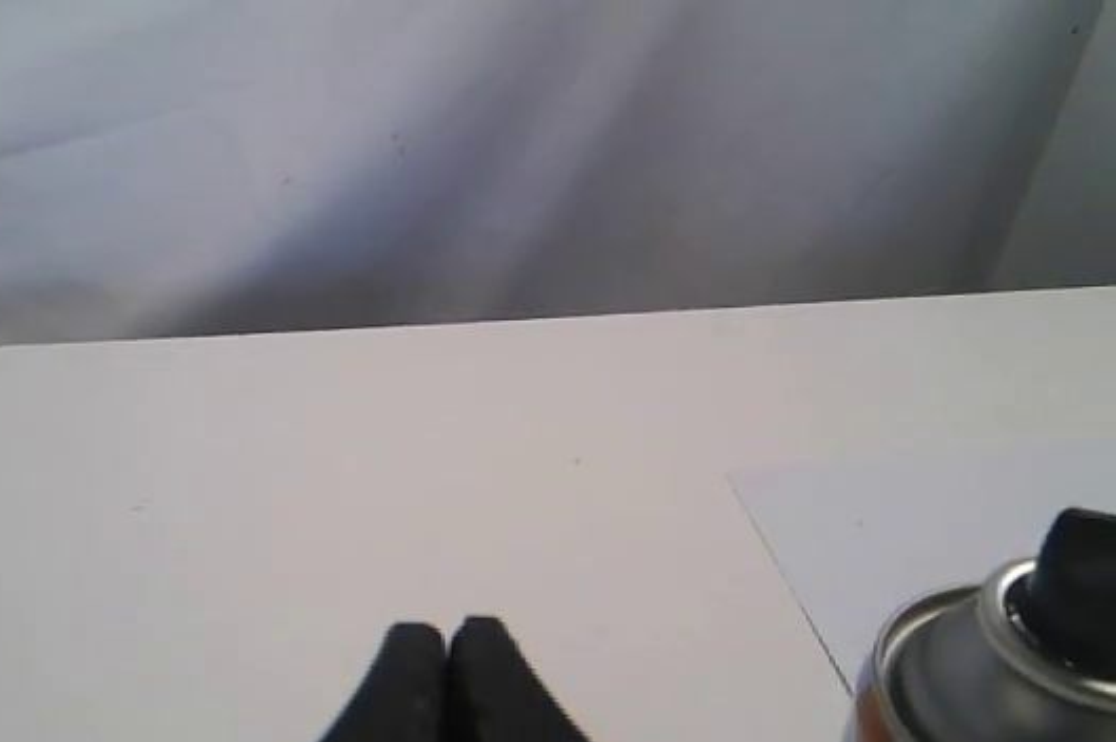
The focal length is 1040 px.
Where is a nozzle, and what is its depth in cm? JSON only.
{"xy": [1079, 580], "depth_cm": 14.8}
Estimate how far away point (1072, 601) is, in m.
0.150
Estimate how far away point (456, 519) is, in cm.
42.5
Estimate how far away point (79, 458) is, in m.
0.470
